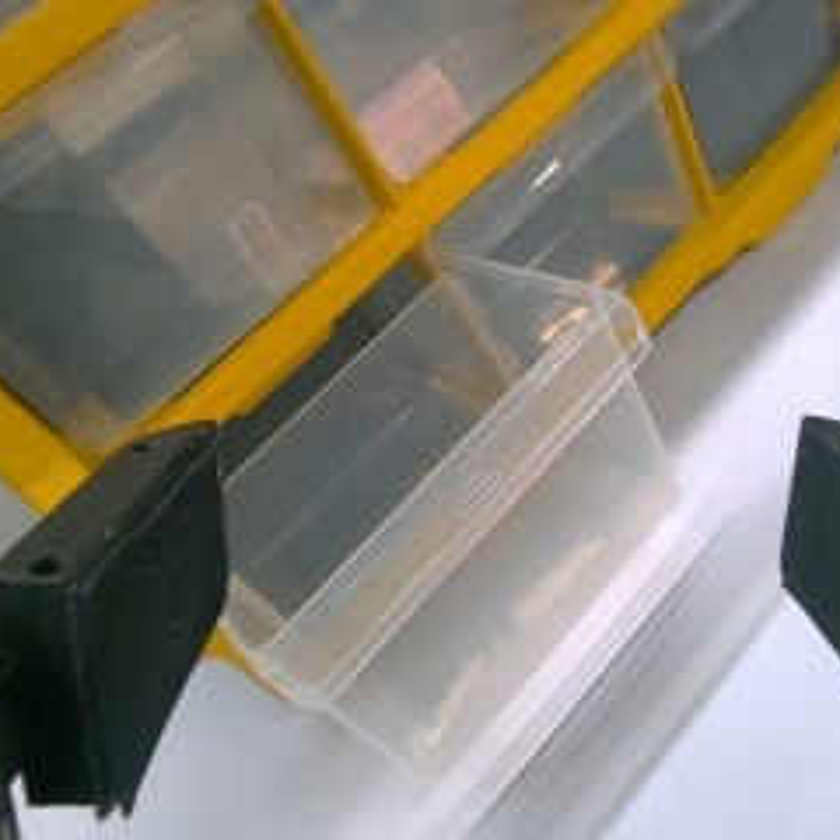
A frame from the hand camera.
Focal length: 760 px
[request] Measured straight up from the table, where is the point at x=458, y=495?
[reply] 0.101 metres
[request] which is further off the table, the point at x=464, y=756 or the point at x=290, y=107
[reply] the point at x=290, y=107
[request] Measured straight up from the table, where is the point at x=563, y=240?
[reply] 0.066 metres
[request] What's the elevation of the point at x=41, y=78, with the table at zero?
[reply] 0.205 metres
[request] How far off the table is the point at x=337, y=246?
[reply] 0.124 metres
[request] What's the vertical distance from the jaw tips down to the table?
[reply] 0.135 metres
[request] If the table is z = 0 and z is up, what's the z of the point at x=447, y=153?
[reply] 0.122 metres
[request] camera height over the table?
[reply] 0.210 metres
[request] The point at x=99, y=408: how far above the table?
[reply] 0.135 metres
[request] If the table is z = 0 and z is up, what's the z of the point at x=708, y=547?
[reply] 0.000 metres
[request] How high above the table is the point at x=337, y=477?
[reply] 0.069 metres
